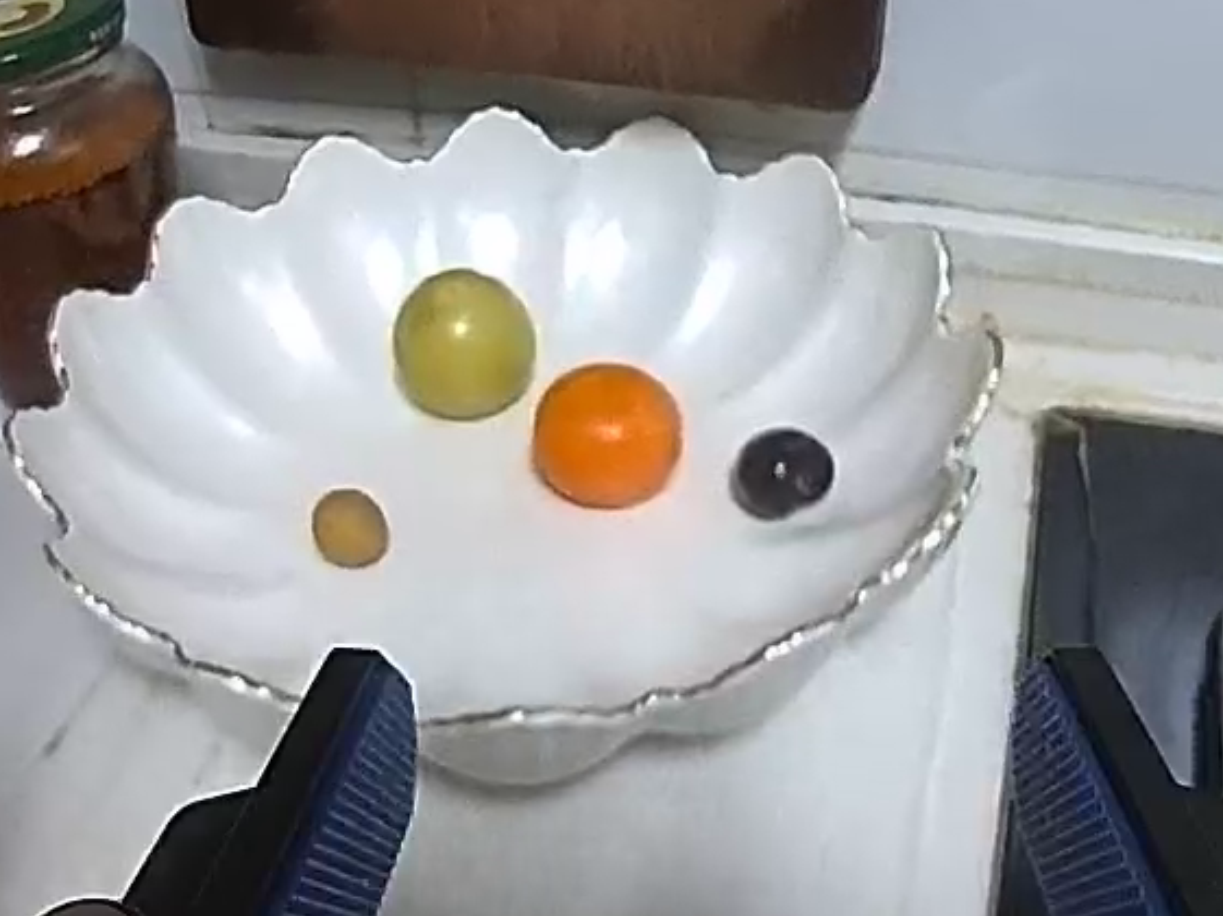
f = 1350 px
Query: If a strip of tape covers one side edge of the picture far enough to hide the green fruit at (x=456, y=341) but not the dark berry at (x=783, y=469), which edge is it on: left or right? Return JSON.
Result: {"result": "left"}
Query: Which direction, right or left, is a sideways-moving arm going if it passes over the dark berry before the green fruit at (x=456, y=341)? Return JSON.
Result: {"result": "left"}
